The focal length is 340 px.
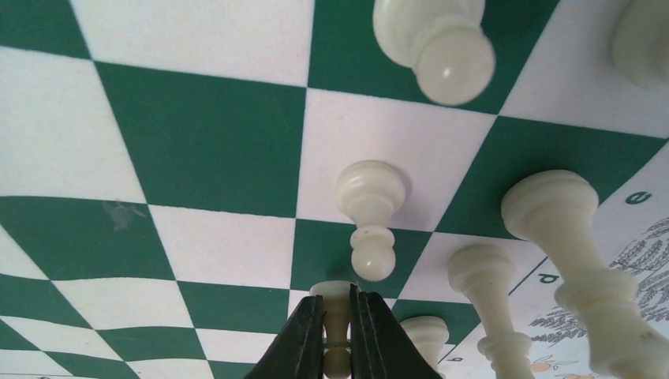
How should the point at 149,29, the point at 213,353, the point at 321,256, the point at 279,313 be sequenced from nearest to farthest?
1. the point at 149,29
2. the point at 321,256
3. the point at 279,313
4. the point at 213,353

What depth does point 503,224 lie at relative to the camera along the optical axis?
0.290ft

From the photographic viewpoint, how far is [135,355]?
157 mm

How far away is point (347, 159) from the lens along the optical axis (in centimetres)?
7.3

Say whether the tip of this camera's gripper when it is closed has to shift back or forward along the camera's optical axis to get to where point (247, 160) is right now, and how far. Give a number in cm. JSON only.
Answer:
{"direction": "back", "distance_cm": 2.2}

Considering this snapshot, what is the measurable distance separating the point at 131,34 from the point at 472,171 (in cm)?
7.0

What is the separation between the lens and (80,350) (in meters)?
0.153

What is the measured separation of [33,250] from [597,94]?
14.4 centimetres

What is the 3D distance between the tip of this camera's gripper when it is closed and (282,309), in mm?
36

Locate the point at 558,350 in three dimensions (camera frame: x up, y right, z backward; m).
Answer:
(-0.073, 0.103, -0.155)

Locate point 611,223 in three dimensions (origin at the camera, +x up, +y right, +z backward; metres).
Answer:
(-0.008, 0.072, -0.088)

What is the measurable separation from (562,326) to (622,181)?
8.6 centimetres

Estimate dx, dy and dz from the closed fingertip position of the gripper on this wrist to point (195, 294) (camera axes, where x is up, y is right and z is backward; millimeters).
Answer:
(-1, -50, -20)

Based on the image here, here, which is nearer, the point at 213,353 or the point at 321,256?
the point at 321,256

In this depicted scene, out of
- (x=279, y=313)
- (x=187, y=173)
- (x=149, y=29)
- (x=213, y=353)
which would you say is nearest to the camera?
(x=149, y=29)

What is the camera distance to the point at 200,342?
0.146m

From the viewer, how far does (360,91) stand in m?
0.062

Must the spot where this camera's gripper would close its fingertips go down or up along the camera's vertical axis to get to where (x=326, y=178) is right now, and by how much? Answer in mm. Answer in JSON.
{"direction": "up", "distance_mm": 37}

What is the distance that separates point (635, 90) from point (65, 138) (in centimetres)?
11.1

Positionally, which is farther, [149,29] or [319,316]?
[319,316]

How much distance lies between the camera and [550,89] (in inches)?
2.41

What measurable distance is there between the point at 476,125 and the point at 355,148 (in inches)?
0.96

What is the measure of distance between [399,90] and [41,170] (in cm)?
8.0

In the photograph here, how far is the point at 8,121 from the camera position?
66mm

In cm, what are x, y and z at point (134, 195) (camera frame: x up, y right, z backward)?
(-0.1, -4.9, -8.1)

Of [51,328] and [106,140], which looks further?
[51,328]

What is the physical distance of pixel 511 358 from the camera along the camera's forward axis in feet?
0.258
